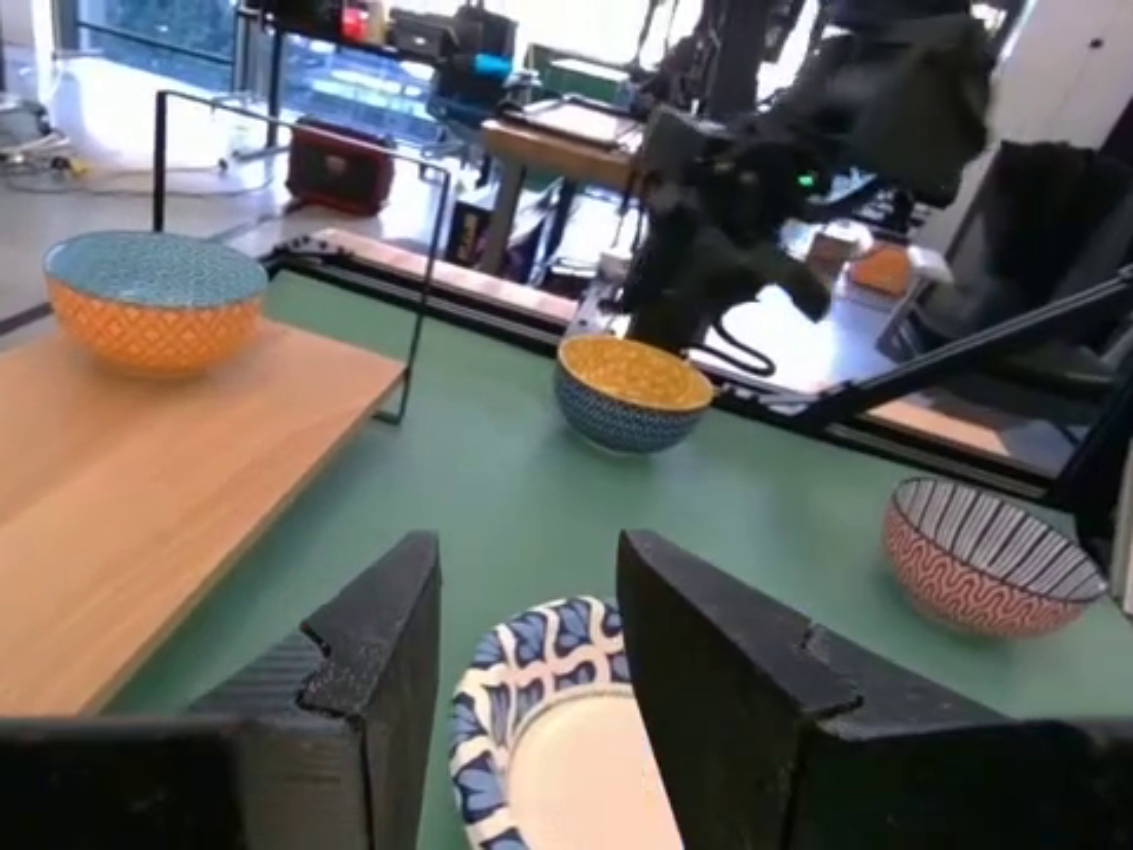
Question: Quick check: width of the bowl at (182, 310)? Measure in inches. No need to be exact. Say it as you would aloud.
Answer: Four inches

Question: Please report the distance between the lens and the bowl at (182, 310). Measure in inches. No need to be exact. Say it as you would aloud.
Answer: Sixteen inches

